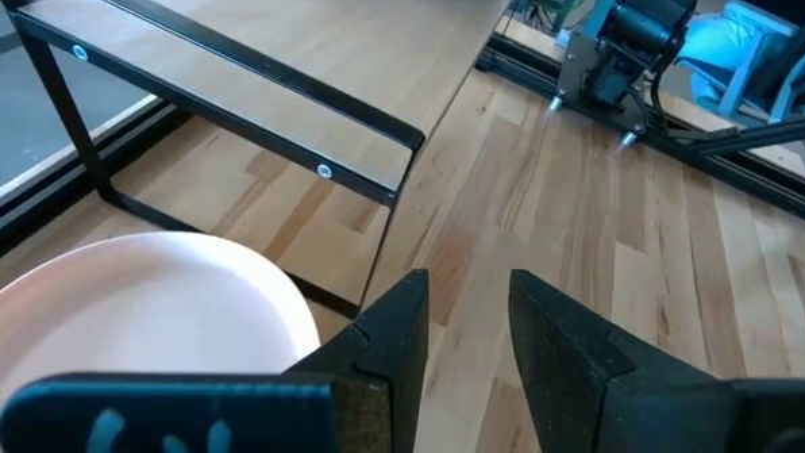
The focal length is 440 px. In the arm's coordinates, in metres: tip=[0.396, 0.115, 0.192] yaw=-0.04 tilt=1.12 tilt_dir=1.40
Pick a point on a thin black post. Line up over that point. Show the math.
Thin black post: at (58, 83)
Going straight down, the gripper lands: below the image
Gap right in the image ≈ -0.203 m
Gap up in the image ≈ 0.154 m
Image right, in the arm's axes = (cos(yaw), sin(yaw)) = (cos(-0.04), sin(-0.04)) = (0.999, -0.040)
Image up, in the arm's axes = (-sin(yaw), cos(yaw)) = (0.040, 0.999)
Move = gap right × image right + gap up × image up = -0.203 × (0.999, -0.040) + 0.154 × (0.040, 0.999) = (-0.197, 0.162) m
New position = tip + move = (0.396, 0.115) + (-0.197, 0.162) = (0.199, 0.277) m
Distance to move = √((-0.197)² + 0.162²) = 0.255 m
Already lined up (within 0.02 m)? 0.255 ≥ 0.02, so no
